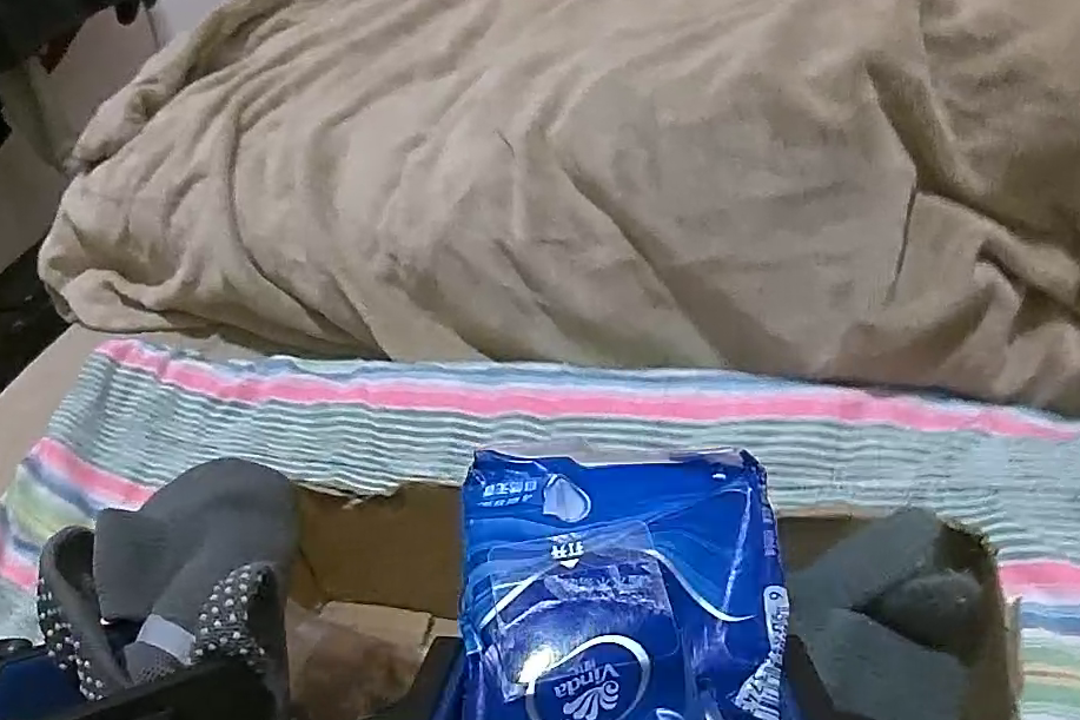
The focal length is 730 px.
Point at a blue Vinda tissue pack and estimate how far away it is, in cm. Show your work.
Location: (623, 593)
Opposite edges: (465, 649), (782, 656)
Apparent size = √((782 − 465)² + (656 − 649)²) = 317 px
Actual size ≈ 4.8 cm
Distance = focal length × actual size ÷ apparent size = 730 × 4.8 ÷ 317 = 11.1 cm
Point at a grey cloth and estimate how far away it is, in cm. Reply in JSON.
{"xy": [885, 625], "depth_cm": 18.6}
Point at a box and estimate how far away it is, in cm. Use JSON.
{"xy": [381, 561], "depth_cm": 26.4}
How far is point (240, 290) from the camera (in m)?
0.44
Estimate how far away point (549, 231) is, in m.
0.35
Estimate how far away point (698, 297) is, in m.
0.33
